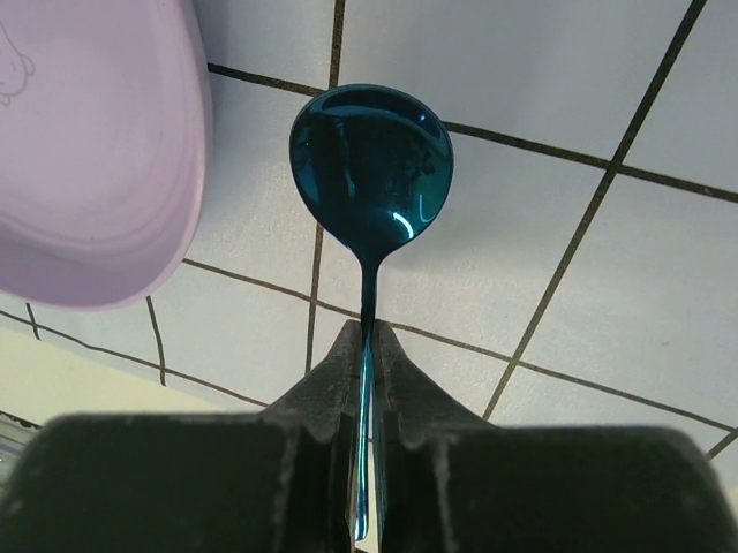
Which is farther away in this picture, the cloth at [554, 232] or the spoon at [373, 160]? cloth
